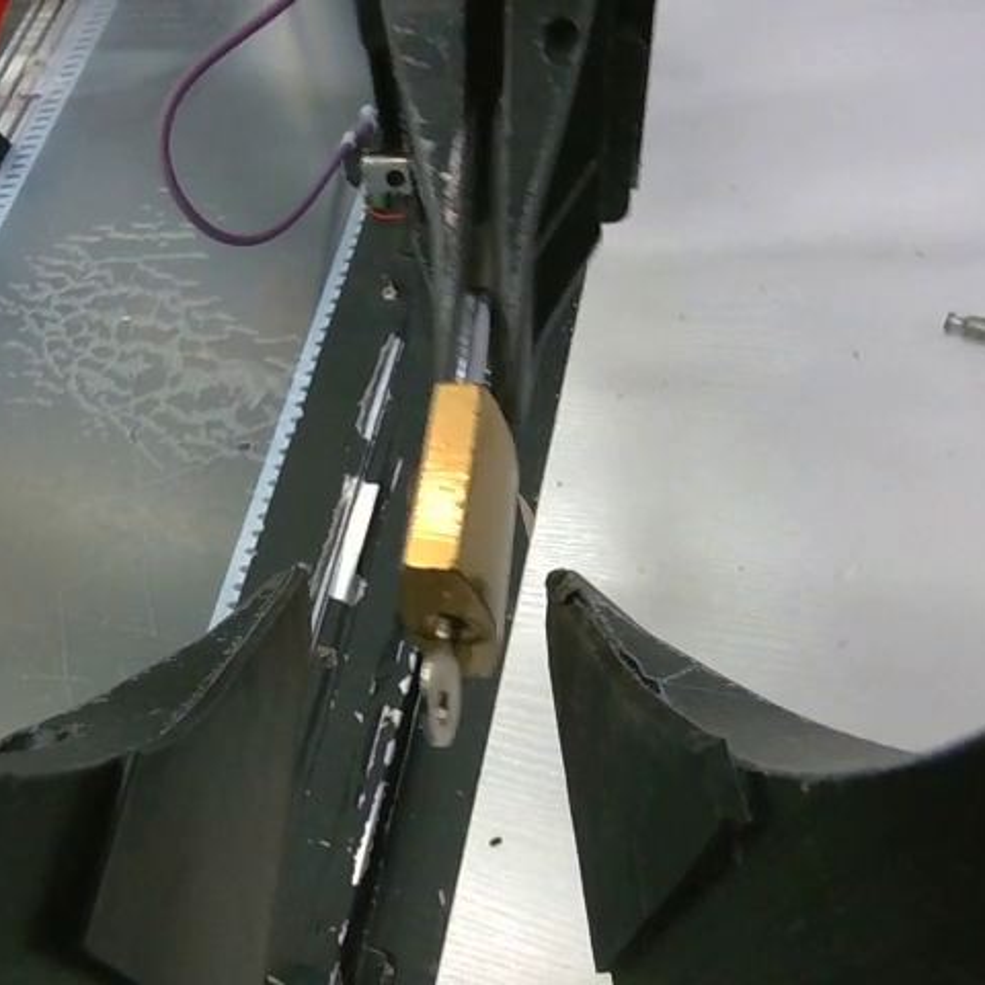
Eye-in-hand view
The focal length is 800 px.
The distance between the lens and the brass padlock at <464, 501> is 13 cm.
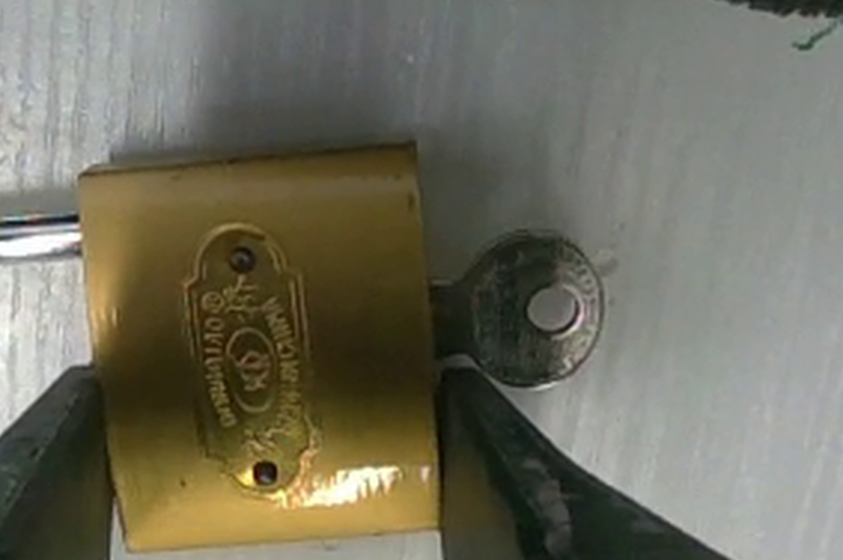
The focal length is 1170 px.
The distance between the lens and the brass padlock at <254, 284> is 13 cm.
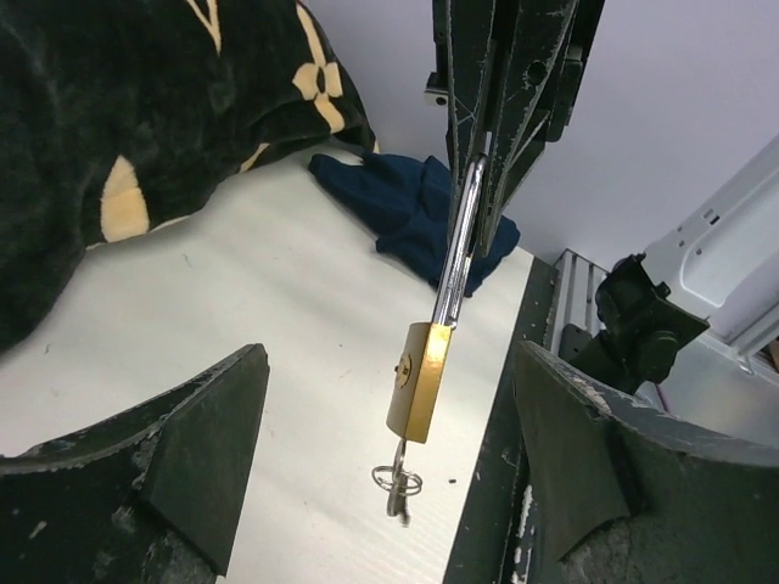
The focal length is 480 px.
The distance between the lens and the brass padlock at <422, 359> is 17 cm.
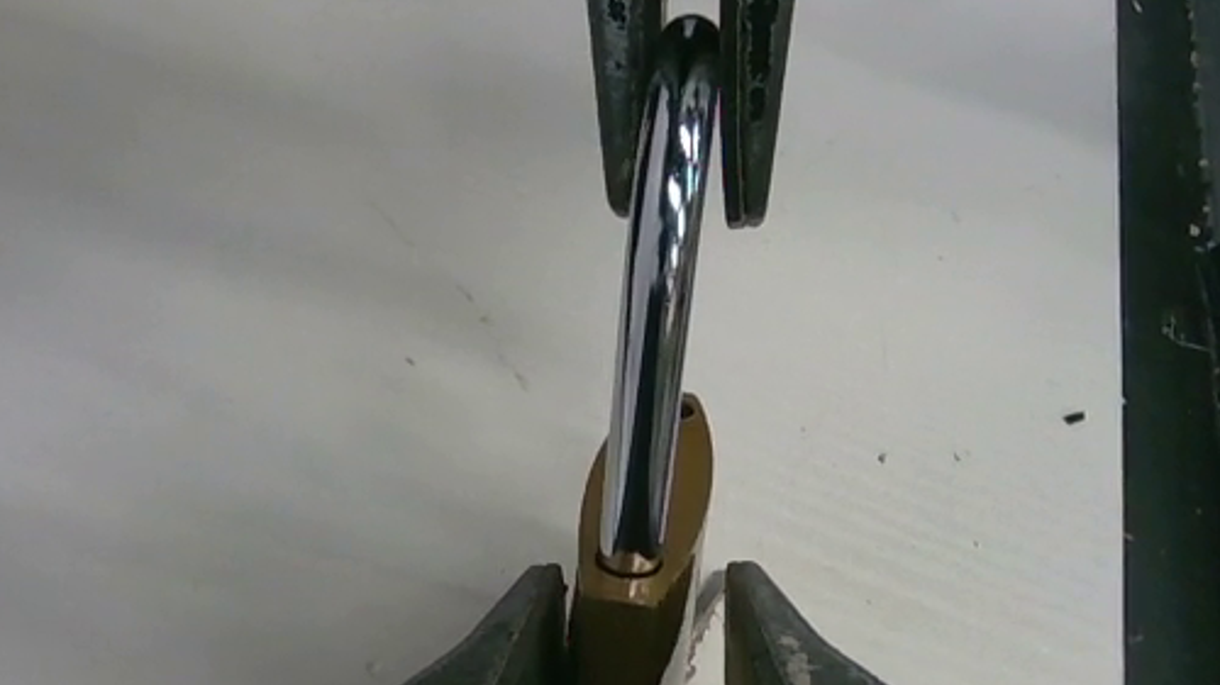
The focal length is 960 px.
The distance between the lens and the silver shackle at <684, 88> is 10 cm.
